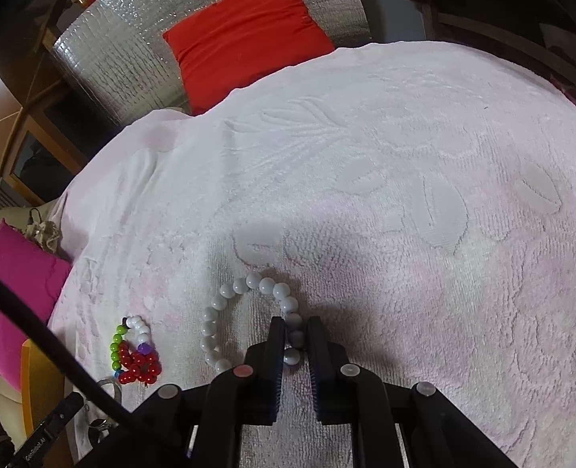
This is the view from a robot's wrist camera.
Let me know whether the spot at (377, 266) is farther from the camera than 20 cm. No.
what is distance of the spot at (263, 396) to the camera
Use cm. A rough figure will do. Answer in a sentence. The estimated depth of the spot at (263, 396) from the camera is 7 cm.
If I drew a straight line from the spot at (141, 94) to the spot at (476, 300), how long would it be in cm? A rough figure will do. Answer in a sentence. As the crow flies, the spot at (141, 94) to the spot at (476, 300) is 104 cm.
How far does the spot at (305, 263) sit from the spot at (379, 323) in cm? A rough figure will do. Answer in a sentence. A straight line from the spot at (379, 323) to the spot at (305, 263) would be 5 cm long.
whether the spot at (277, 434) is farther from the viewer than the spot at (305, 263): No.
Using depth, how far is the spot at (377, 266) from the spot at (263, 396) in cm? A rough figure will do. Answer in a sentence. The spot at (377, 266) and the spot at (263, 396) sit about 9 cm from each other.
